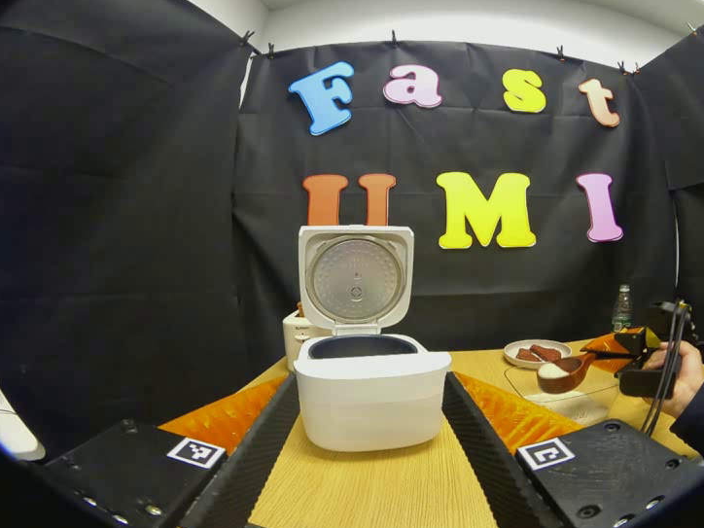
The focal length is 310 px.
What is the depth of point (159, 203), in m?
0.72
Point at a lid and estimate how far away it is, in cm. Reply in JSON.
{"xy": [352, 256], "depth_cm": 60.5}
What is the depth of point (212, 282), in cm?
89.2
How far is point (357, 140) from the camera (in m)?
1.07
